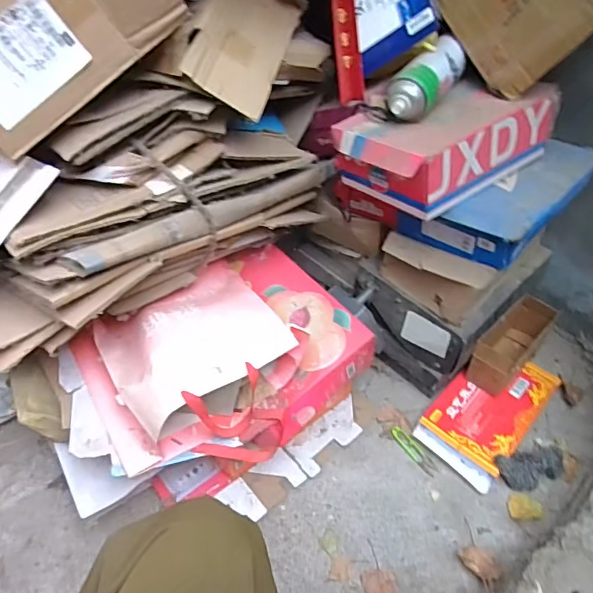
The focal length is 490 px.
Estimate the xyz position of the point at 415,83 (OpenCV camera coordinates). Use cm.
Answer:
(19.8, -35.4, 82.0)

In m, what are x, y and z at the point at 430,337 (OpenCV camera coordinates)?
(0.270, 0.083, 0.995)

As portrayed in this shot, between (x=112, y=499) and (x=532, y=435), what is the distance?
843 mm

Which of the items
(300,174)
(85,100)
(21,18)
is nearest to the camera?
(21,18)

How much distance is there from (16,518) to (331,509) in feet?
1.955

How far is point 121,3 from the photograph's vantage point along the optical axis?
26.39 inches

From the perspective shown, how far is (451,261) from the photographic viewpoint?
898 mm

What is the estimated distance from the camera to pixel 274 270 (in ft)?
3.461

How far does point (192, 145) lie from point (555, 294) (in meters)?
0.894

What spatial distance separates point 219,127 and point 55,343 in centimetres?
43.8

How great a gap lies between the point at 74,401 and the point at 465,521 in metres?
0.741

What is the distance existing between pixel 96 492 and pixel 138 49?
28.58 inches

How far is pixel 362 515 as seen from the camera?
931 mm

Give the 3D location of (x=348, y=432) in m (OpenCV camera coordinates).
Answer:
(0.109, 0.287, 1.039)

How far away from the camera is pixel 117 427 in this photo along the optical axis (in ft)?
2.729

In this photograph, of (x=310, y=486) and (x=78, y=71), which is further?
(x=310, y=486)

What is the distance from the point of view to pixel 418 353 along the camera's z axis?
103.6cm

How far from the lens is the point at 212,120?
0.811 m

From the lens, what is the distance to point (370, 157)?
2.675 feet

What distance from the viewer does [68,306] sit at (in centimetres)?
69.7

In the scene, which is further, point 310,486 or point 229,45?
point 310,486

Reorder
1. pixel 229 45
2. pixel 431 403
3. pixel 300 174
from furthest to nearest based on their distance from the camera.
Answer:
pixel 431 403 > pixel 300 174 > pixel 229 45
